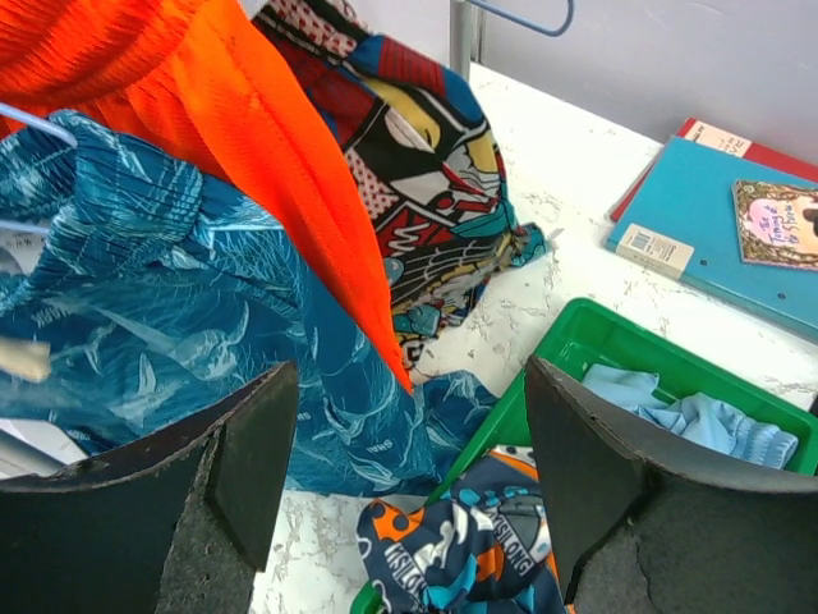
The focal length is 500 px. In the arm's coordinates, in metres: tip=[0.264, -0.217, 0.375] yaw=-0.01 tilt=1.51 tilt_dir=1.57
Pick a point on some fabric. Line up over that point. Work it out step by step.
Fabric: at (699, 418)
Spot straight below the gripper: (445, 555)
Gap right in the image ~ 0.238 m
Gap up in the image ~ 0.115 m
Image right, in the arm's axes = (cos(yaw), sin(yaw)) = (cos(-0.01), sin(-0.01)) = (1.000, -0.010)
Image up, in the arm's axes = (-sin(yaw), cos(yaw)) = (0.010, 1.000)
Move = gap right * image right + gap up * image up = 0.238 * (1.000, -0.010) + 0.115 * (0.010, 1.000) = (0.239, 0.113) m
New position = tip + move = (0.264, -0.217) + (0.239, 0.113) = (0.503, -0.104) m
Length of the move = sqrt(0.239**2 + 0.113**2) = 0.264 m
Lined up before moving (within 0.02 m)? 0.264 >= 0.02, so no
